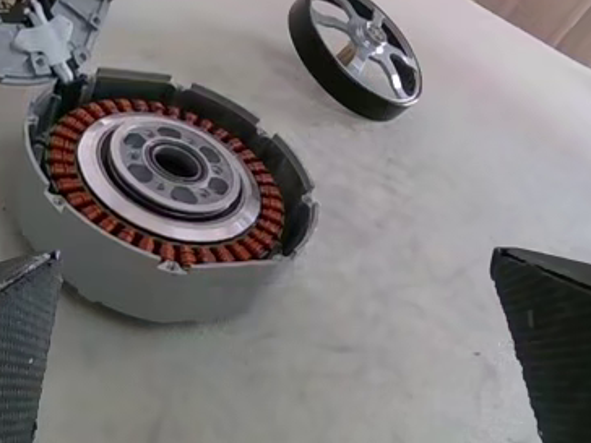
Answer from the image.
Input: Straight-line distance, the spot at pixel column 288, row 393 to the housing located at column 166, row 185 in centimetres? Roughly is fine. Digits only.
Output: 7
Input: Let me know whether the housing located at column 166, row 185 is farther from the camera than 27 cm.
Output: Nope.
Input: Say the depth of the spot at pixel column 161, row 344. Give it in centimetres. Roughly is fine. Digits only.
Output: 17
Input: Camera distance of the spot at pixel column 70, row 33 in centimetres? Roughly is fine. Digits only.
Output: 19
